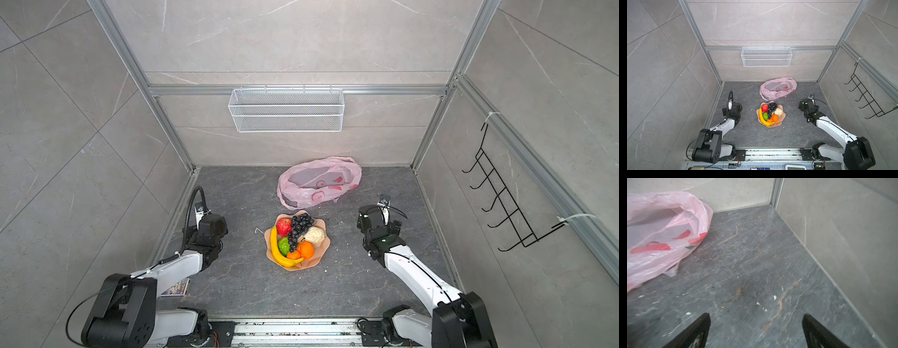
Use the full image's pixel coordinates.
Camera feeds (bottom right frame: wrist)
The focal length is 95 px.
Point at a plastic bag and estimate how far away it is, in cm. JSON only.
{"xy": [663, 236], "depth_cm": 31.6}
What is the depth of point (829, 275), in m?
0.351
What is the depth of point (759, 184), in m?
0.418
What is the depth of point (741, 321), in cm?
21.9
